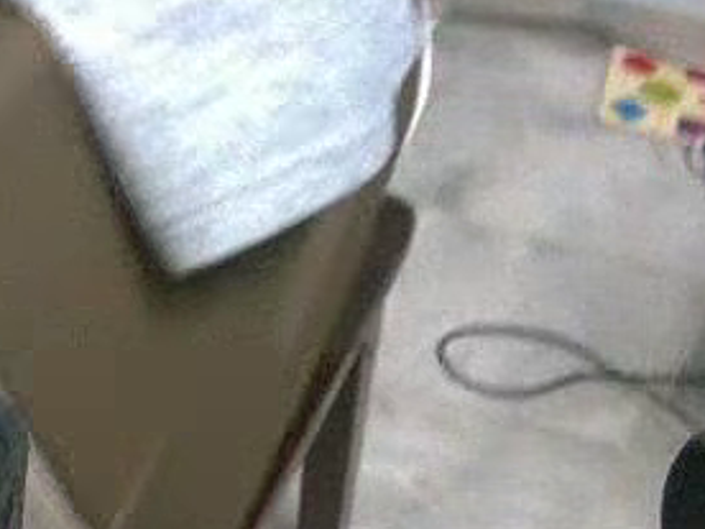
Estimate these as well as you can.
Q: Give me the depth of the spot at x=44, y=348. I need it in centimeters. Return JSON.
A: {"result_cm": 24.0}
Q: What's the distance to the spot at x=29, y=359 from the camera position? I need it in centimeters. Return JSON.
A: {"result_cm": 23.4}
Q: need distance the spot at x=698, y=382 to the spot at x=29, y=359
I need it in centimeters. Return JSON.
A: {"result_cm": 103.7}
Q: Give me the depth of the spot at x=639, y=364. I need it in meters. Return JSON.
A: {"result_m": 1.171}
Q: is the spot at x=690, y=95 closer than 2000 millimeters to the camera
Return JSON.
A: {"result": true}
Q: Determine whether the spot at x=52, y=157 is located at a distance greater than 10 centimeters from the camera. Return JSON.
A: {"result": true}
